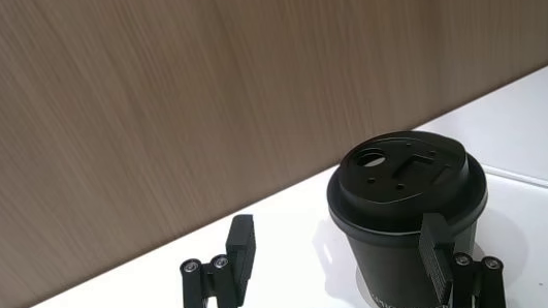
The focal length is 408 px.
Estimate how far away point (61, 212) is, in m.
0.309
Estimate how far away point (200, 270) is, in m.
0.154
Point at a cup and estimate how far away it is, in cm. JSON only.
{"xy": [399, 250], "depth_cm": 19.5}
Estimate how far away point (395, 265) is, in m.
0.204
